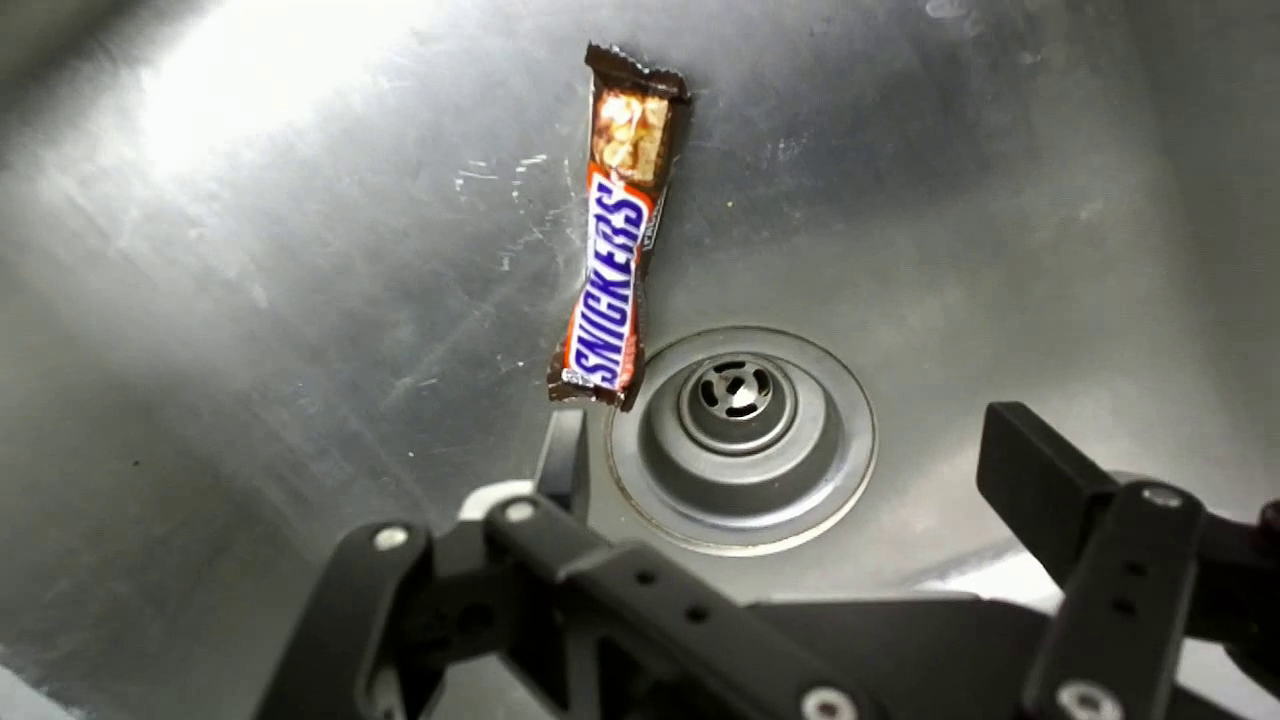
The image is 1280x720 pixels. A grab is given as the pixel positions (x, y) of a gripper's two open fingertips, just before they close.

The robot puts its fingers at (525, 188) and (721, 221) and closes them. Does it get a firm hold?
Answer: Yes

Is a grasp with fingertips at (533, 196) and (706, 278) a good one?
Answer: Yes

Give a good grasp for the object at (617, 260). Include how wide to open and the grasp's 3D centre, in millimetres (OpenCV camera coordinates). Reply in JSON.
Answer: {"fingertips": [[559, 236], [683, 256]], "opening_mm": 46, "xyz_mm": [-9, -38, 267]}

